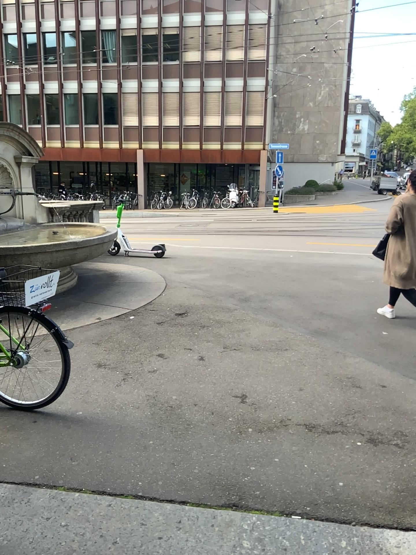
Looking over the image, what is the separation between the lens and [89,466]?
2455mm

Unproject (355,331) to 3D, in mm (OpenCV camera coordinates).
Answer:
(1518, 617, 4703)

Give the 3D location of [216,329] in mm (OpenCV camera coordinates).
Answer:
(100, 606, 4793)

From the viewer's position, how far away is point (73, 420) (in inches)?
115

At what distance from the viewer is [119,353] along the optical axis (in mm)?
4066

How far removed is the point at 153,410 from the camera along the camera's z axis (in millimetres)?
3082

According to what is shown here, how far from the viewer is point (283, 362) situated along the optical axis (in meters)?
3.97

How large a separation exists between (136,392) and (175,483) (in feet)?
3.60

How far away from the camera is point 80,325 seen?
4.78 meters

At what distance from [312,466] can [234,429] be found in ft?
1.79

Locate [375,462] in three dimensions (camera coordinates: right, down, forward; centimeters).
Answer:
(93, 105, 254)

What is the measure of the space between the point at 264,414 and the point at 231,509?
3.21 ft

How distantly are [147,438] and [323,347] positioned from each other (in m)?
2.17

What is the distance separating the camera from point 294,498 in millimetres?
2223

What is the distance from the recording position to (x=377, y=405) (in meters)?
3.19

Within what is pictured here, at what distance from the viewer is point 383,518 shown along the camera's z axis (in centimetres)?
210

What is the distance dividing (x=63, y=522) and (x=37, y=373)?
169cm
